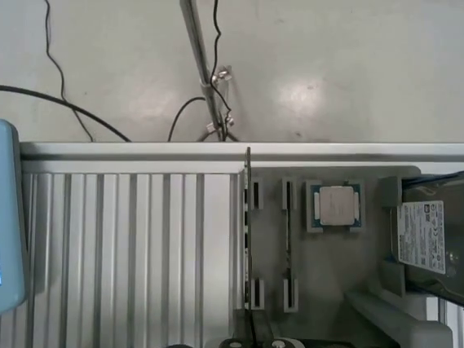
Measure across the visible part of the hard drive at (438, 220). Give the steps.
True size ≈ 10.4 cm
Edges: (438, 176), (438, 296)
Size in pixels = 296 - 176 = 120 px
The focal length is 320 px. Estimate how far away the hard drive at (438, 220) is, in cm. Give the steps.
Depth = focal length * true size / size in pixels = 320 * 10.4 / 120 = 27.7 cm
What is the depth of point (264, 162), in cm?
38.0
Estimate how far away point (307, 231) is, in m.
0.366
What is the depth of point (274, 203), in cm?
36.8
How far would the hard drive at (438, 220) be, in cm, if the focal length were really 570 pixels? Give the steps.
Depth = focal length * true size / size in pixels = 570 * 10.4 / 120 = 49.4 cm
